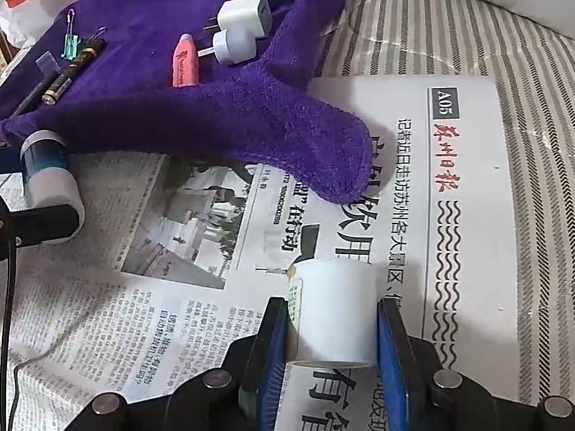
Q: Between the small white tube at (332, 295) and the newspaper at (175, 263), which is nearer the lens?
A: the small white tube
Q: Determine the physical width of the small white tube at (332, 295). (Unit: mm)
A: ~26 mm
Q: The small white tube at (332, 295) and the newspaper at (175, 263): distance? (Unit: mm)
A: ~86 mm
